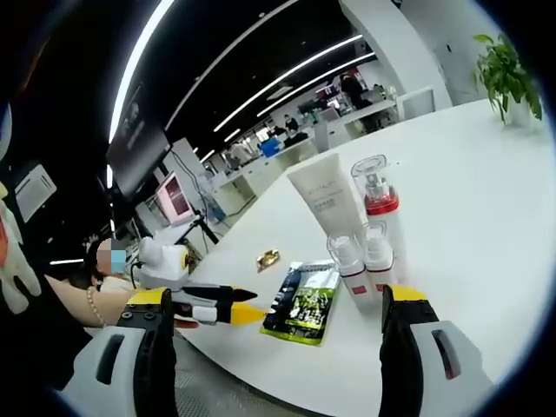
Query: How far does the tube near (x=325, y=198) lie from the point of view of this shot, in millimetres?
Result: 197 millimetres
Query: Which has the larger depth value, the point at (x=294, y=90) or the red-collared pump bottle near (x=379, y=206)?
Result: The point at (x=294, y=90)
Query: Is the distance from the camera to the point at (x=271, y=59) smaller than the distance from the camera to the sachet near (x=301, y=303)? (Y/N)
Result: N
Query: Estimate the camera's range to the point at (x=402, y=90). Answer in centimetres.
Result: 175.0 centimetres
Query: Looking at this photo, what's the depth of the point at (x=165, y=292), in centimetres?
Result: 9.2 centimetres
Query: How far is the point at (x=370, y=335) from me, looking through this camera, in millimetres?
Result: 160 millimetres
